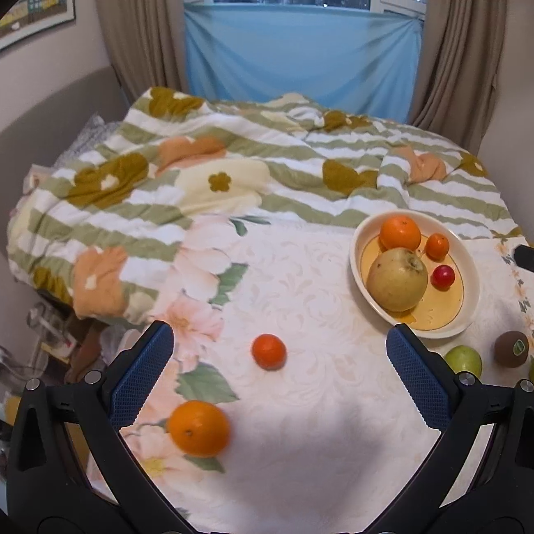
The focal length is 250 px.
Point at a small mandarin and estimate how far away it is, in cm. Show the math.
Location: (269, 352)
Endpoints: (250, 352), (287, 352)
Span in the image = 287 - 250 = 37 px
Real span ~ 3.6 cm
Distance = focal length * real span / span in the image = 250 * 3.6 / 37 = 24.3 cm
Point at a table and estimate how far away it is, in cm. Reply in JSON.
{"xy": [307, 295], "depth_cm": 30.2}
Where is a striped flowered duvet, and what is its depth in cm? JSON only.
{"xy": [209, 172], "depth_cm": 69.8}
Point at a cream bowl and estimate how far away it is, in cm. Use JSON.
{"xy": [470, 263], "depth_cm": 29.4}
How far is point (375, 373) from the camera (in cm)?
23.8
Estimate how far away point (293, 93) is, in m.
1.139
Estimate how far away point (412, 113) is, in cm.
115.4
